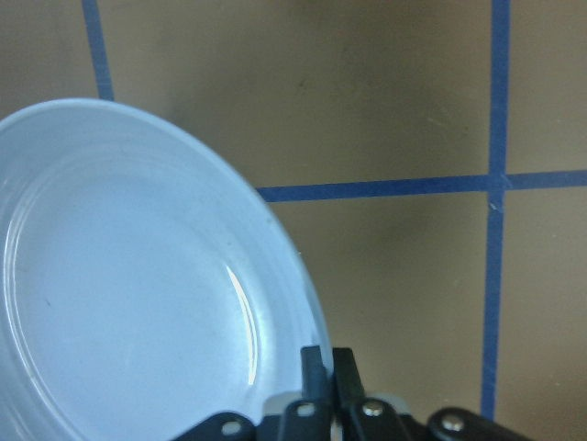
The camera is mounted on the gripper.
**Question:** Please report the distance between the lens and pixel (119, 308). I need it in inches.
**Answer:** ~8.0 in.

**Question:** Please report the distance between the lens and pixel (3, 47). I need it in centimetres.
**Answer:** ~26.9 cm.

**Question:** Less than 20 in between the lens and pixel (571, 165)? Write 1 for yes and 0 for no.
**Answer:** 1

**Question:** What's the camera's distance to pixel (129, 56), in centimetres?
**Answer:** ~26.2 cm.

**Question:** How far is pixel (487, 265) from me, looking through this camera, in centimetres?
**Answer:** ~27.1 cm.

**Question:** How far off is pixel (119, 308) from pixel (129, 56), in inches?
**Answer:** ~6.1 in.

